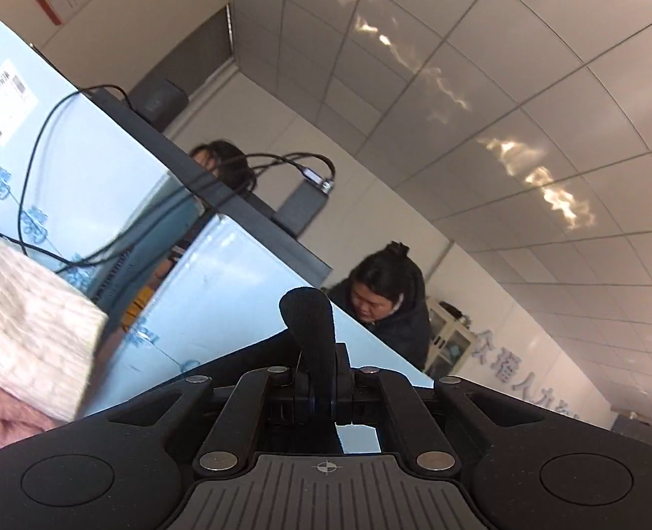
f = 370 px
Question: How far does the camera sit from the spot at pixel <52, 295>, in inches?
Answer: around 10.1 inches

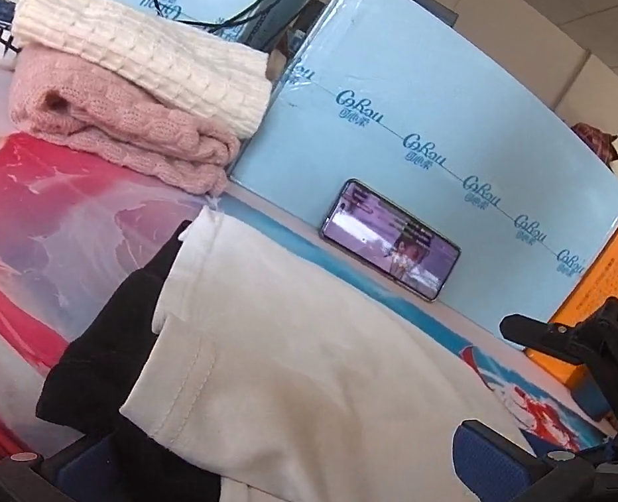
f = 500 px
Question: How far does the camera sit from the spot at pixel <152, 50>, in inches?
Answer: around 14.3 inches

